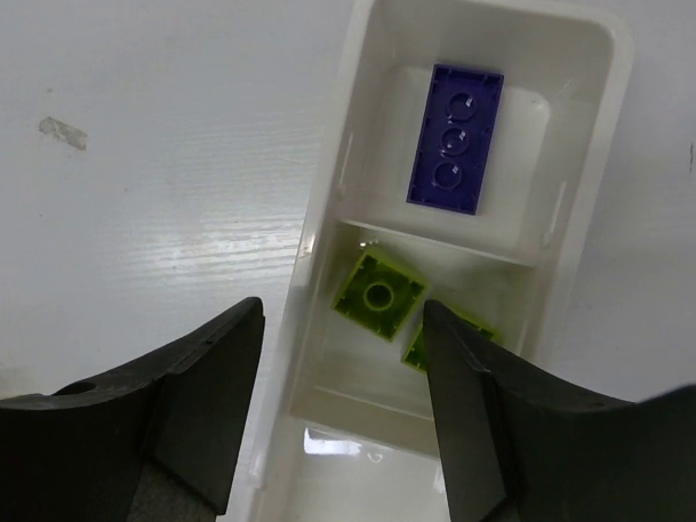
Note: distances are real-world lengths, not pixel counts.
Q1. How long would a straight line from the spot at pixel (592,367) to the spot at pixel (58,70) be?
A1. 31.7 centimetres

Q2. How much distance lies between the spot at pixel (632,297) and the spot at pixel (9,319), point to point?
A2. 33.1 centimetres

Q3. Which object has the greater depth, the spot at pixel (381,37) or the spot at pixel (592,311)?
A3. The spot at pixel (592,311)

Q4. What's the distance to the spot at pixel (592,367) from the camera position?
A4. 21.1 centimetres

